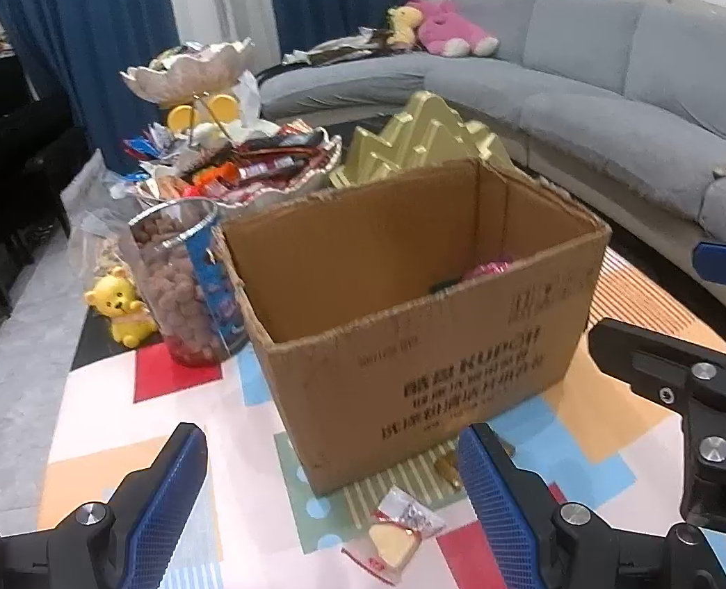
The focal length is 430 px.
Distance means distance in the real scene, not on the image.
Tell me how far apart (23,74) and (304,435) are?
2904 mm

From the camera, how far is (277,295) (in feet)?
1.112

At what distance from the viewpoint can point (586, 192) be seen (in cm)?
112.7

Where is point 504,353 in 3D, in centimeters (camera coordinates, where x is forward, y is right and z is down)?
(26.2, 9.1, 3.7)

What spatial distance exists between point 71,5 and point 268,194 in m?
2.461

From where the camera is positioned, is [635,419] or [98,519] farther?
[635,419]

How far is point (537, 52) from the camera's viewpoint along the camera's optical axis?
172.6 cm

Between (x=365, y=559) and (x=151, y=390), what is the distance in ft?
0.860

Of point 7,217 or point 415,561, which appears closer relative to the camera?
point 415,561

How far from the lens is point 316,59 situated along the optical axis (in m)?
1.861

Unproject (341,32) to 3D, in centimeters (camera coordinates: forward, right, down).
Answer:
(232.5, -10.4, -164.6)

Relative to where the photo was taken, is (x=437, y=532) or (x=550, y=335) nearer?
(x=437, y=532)

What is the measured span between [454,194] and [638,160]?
80.7 centimetres

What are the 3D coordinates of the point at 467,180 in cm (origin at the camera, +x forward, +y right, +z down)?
(35.9, 9.2, -10.0)

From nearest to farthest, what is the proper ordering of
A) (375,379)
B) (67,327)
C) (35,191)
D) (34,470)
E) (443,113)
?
(375,379)
(443,113)
(34,470)
(67,327)
(35,191)

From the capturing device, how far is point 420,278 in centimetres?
39.7

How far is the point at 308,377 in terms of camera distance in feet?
0.657

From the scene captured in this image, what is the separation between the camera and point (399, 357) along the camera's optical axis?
0.716ft

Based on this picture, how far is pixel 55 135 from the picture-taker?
172.0 cm

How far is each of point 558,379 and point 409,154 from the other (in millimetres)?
256

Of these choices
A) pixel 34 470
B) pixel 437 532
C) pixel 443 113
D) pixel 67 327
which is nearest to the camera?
pixel 437 532

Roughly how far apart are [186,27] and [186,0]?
0.566 feet

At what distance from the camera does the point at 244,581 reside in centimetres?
22.7
